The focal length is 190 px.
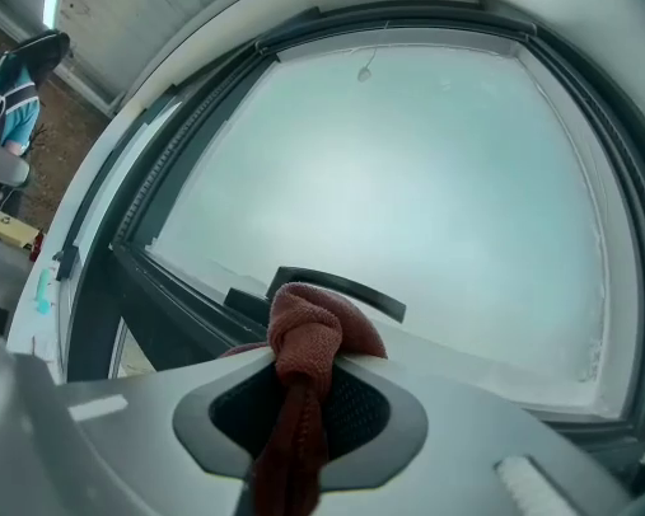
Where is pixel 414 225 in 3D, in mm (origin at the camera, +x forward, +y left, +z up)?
(197, -99, 35)

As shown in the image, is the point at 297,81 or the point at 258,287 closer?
the point at 258,287

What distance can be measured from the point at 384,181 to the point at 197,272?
0.304m

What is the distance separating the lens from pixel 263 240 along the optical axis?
24.8 cm

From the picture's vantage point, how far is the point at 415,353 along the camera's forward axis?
15.7 centimetres

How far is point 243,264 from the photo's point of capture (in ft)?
0.802

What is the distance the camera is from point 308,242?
0.745 feet

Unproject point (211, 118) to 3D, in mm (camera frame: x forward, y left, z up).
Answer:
(384, 280, 363)

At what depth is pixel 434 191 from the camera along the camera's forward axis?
0.202 metres

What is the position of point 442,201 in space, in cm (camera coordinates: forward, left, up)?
(19.6, -13.6, 6.3)

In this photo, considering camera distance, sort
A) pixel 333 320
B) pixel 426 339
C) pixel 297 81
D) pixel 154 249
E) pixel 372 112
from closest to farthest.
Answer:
pixel 333 320 < pixel 426 339 < pixel 372 112 < pixel 154 249 < pixel 297 81

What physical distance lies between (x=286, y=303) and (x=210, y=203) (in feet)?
1.040

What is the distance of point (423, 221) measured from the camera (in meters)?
0.196

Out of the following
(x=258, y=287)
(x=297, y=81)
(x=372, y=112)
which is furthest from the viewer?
(x=297, y=81)

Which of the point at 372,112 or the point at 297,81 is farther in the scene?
the point at 297,81

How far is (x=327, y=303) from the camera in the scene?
101 millimetres

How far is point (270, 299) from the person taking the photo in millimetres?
176

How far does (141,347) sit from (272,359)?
9.02 inches

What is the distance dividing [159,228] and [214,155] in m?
0.214

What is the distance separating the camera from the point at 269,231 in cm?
25.0

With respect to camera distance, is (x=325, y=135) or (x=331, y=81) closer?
(x=325, y=135)

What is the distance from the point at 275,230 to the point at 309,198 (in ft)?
0.205

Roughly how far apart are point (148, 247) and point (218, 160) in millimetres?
253
